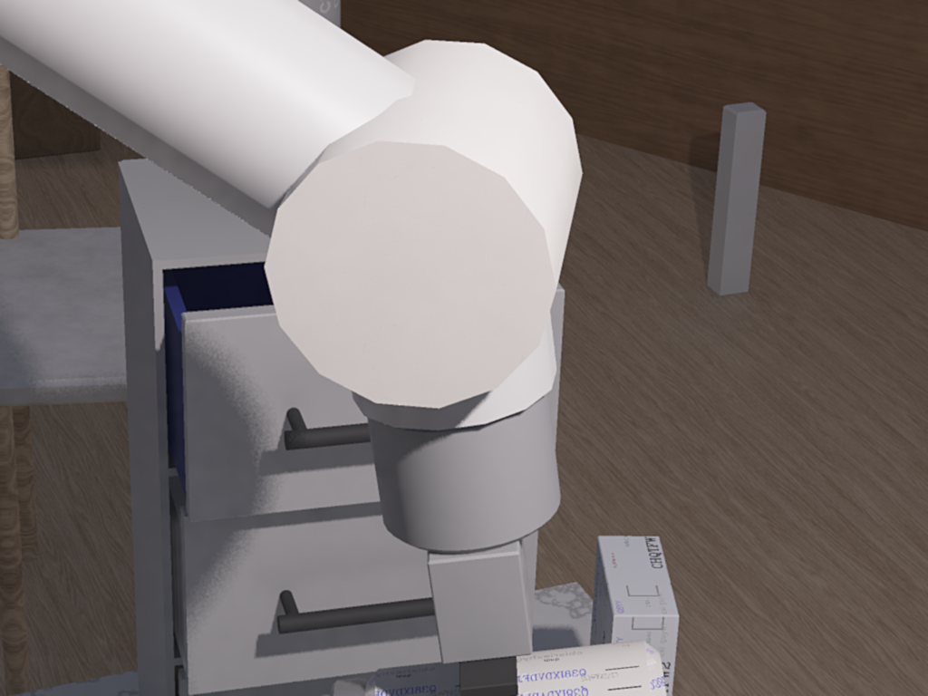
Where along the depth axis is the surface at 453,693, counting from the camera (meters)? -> 0.90m
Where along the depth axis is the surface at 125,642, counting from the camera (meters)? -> 2.68m
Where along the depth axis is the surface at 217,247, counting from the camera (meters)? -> 1.24m
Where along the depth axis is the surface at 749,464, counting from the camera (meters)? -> 3.15m
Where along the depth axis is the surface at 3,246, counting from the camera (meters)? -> 2.62m
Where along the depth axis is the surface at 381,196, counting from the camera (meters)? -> 0.76m
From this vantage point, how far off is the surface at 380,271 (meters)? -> 0.77m
